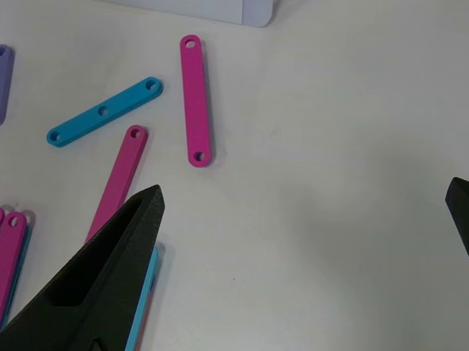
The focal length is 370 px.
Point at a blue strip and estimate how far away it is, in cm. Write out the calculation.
Pixel: (147, 89)
Edges: (49, 142), (161, 82)
Size in the image = √((161 − 49)² + (142 − 82)²) = 127 px
Physical size ≈ 12.0 cm
Depth = focal length × physical size / size in the image = 370 × 12.0 / 127 = 35.0 cm
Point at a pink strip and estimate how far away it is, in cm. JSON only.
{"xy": [136, 135], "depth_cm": 34.1}
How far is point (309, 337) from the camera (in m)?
0.288
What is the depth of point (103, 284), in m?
0.084
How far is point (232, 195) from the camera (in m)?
0.320
